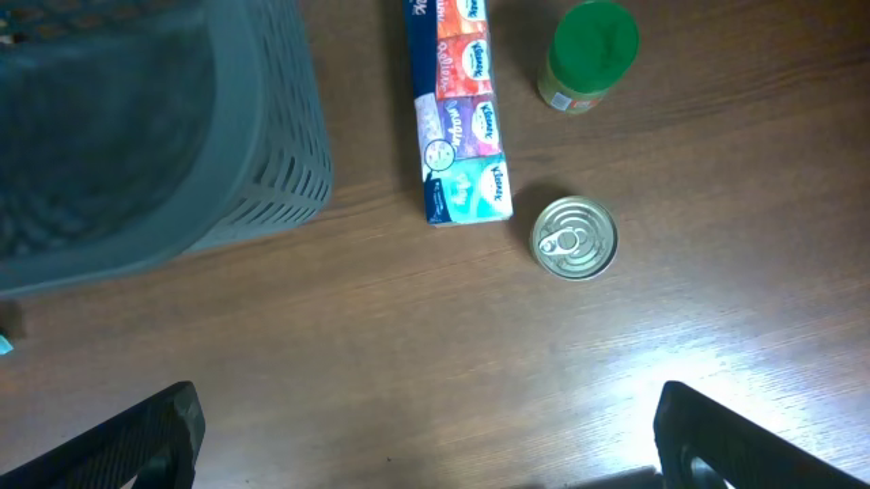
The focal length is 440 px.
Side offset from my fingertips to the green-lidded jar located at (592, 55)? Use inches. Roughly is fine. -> 5 in right
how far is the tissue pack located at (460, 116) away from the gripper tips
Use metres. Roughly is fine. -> 0.32 m
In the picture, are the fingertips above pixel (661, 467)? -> yes
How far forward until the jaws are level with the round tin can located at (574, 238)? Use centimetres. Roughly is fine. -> 29 cm
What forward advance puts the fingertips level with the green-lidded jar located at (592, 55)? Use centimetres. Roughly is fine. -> 31 cm
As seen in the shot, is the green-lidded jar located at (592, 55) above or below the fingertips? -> above
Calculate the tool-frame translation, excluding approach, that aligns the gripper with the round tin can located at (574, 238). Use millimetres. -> 127 mm right, 89 mm down
